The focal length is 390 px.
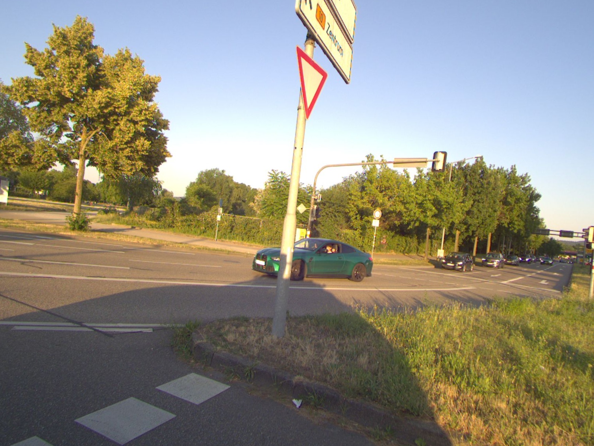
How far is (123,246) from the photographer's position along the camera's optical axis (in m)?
17.7

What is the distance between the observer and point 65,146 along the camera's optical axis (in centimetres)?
2066

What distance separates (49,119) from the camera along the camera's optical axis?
20.3 m

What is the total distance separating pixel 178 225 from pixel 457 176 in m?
27.2

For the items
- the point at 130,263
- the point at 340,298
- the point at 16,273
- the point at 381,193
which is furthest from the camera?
the point at 381,193

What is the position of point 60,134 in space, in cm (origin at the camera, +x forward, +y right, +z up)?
(2089, -1253, 453)

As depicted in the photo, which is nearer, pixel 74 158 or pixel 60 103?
pixel 60 103

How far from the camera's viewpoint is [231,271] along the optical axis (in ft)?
42.5

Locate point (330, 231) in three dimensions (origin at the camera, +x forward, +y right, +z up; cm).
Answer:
(3297, 281, -74)

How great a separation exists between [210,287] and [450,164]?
125ft

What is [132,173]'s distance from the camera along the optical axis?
19702 mm

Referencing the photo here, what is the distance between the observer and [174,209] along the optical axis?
3368 cm

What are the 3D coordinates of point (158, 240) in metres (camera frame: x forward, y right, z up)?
(22.34, -7.92, -0.95)

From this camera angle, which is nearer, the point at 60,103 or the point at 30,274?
the point at 30,274

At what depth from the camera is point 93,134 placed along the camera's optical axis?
2002 cm

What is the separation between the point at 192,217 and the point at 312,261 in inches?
835

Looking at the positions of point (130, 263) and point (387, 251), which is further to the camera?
point (387, 251)

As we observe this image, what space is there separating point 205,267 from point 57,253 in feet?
14.5

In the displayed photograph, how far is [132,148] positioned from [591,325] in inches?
752

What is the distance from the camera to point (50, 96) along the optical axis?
17.8m

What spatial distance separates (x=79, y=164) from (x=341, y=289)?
1619 centimetres

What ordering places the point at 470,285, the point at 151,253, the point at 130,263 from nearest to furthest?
the point at 130,263 → the point at 151,253 → the point at 470,285

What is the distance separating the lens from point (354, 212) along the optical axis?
33.1 metres
